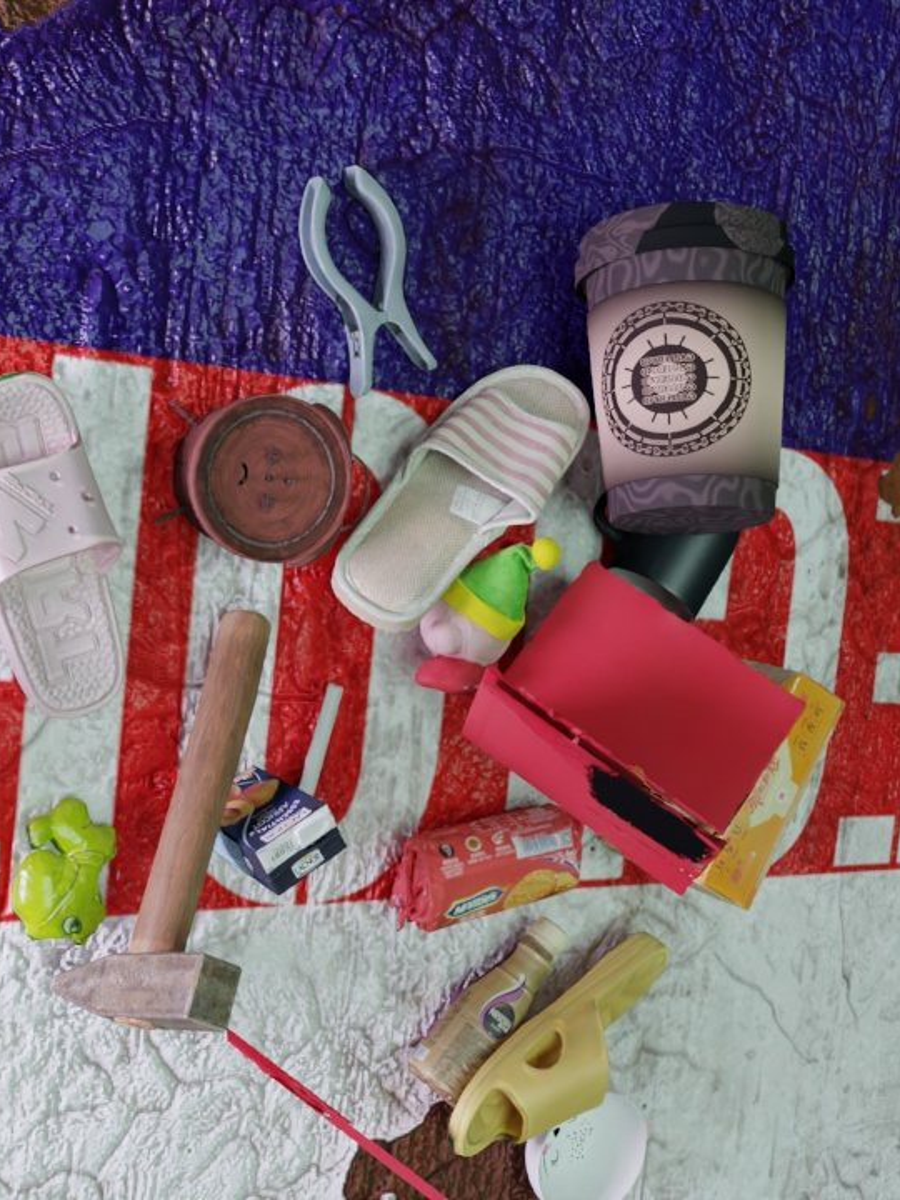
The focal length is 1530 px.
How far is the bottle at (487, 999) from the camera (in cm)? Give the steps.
Opposite edges: (558, 926), (425, 1084)
Real size ~ 17.0 cm
Apparent size = sqrt((558 - 425)**2 + (1084 - 926)**2) = 207 px
Depth = focal length * real size / apparent size = 1530 * 17.0 / 207 = 125.7 cm
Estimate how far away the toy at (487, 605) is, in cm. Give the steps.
Opposite edges: (547, 536), (429, 688)
Real size ~ 15.0 cm
Apparent size = sqrt((547 - 429)**2 + (688 - 536)**2) = 192 px
Depth = focal length * real size / apparent size = 1530 * 15.0 / 192 = 119.5 cm
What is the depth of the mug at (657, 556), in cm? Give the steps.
Opposite edges: (593, 512), (734, 552)
Real size ~ 12.3 cm
Apparent size = sqrt((734 - 593)**2 + (552 - 512)**2) = 147 px
Depth = focal length * real size / apparent size = 1530 * 12.3 / 147 = 128.0 cm
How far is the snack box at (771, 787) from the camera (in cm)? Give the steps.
Opposite edges: (797, 672), (743, 908)
Real size ~ 20.6 cm
Apparent size = sqrt((797 - 743)**2 + (908 - 672)**2) = 242 px
Depth = focal length * real size / apparent size = 1530 * 20.6 / 242 = 130.2 cm
